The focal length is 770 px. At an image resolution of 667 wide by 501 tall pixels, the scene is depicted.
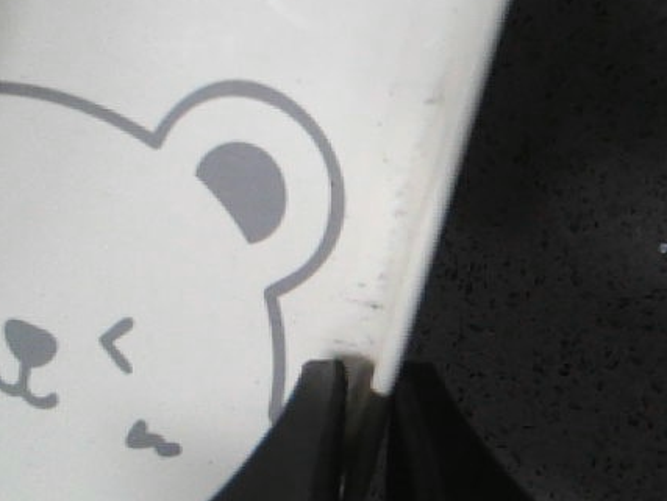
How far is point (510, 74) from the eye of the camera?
189 mm

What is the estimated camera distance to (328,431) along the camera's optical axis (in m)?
0.093

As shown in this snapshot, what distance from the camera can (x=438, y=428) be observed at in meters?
0.094

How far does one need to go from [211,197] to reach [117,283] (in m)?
0.025

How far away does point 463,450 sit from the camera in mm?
90

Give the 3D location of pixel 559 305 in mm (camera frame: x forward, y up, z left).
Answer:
(201, -14, -60)

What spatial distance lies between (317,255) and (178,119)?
0.104 ft

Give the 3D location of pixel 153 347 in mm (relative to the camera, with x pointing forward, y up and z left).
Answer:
(137, -17, 31)

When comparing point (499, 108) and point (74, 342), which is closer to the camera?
point (74, 342)

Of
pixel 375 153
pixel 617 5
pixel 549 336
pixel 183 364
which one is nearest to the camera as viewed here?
pixel 375 153

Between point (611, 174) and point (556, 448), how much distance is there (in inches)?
2.89

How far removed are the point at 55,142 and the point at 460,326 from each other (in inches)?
4.61

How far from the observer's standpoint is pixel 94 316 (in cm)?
14.0

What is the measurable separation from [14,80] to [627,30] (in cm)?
13.6

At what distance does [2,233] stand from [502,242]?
11.9cm

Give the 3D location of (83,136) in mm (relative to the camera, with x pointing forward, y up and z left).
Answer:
(133, 19, 42)

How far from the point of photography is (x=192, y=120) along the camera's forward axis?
0.409 ft

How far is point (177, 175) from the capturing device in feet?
0.420

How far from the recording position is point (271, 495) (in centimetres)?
8.0

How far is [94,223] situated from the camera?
0.136 metres

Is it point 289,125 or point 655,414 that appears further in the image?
point 655,414

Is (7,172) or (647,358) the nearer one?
(7,172)

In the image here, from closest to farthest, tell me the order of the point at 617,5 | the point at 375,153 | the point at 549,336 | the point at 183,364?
the point at 375,153 → the point at 183,364 → the point at 617,5 → the point at 549,336
